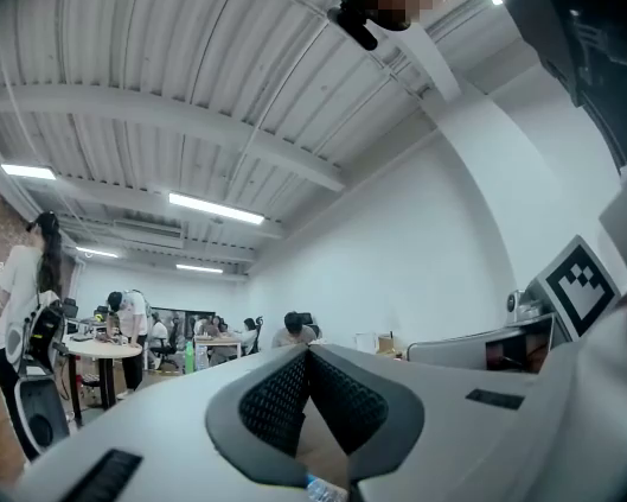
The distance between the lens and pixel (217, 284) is 4.920 m.
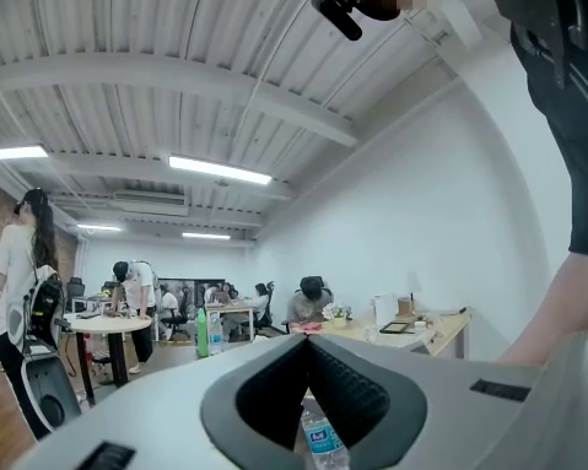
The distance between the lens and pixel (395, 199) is 1.808 m.
